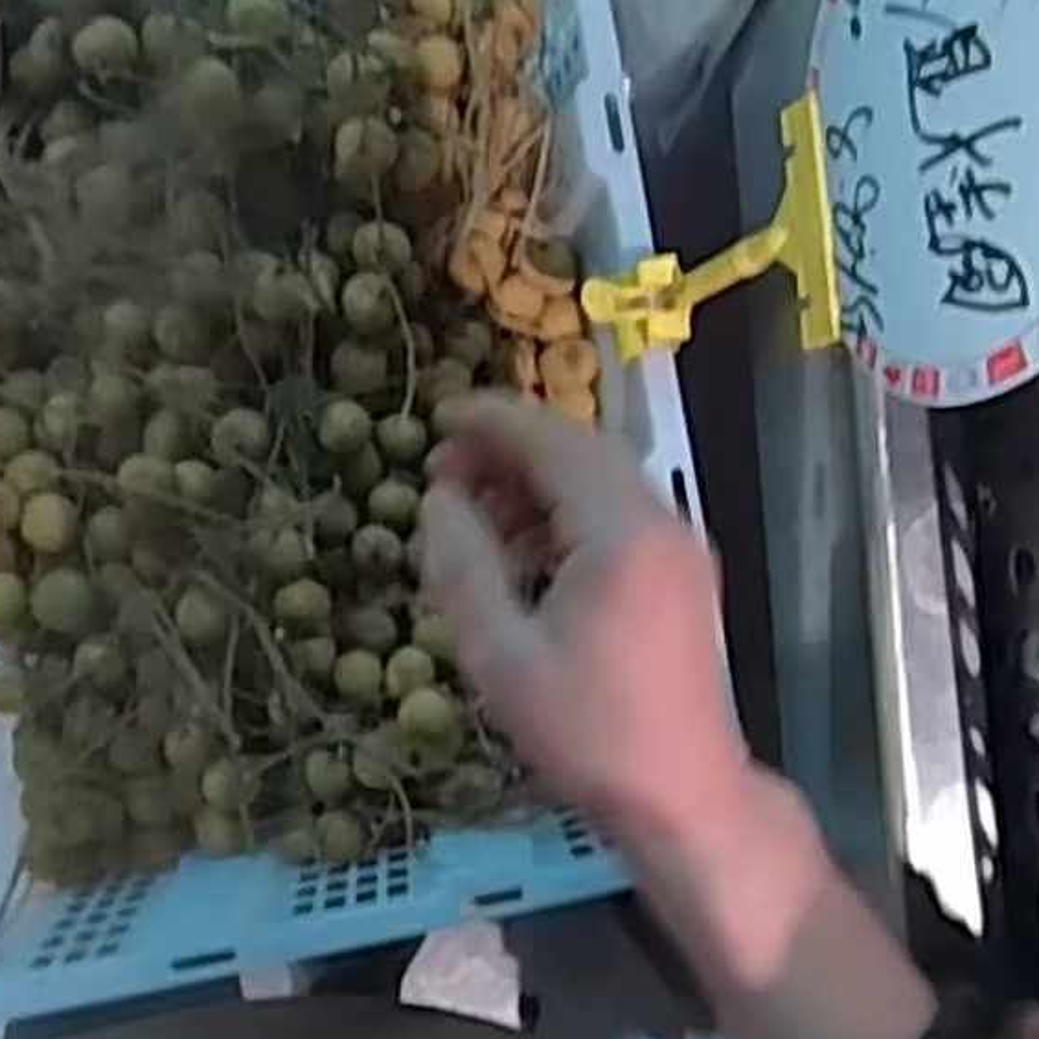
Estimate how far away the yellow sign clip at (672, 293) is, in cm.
54.3
